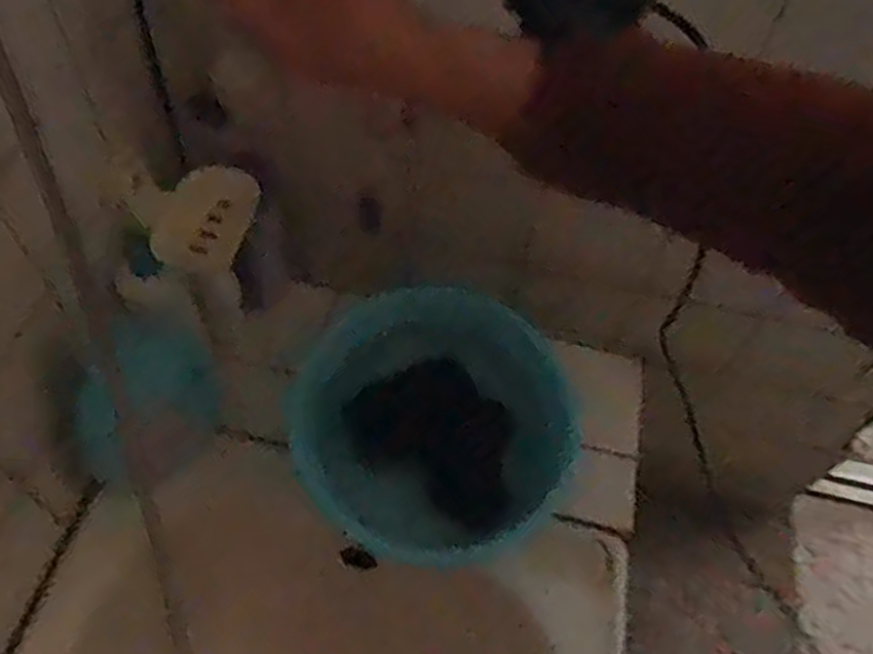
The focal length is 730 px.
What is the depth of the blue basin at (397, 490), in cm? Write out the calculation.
Opposite edges: (286, 422), (580, 422)
True size: about 36.2 cm
Size in pixels = 580 - 286 = 294 px
Distance from the camera = focal length * true size / size in pixels = 730 * 36.2 / 294 = 89.9 cm
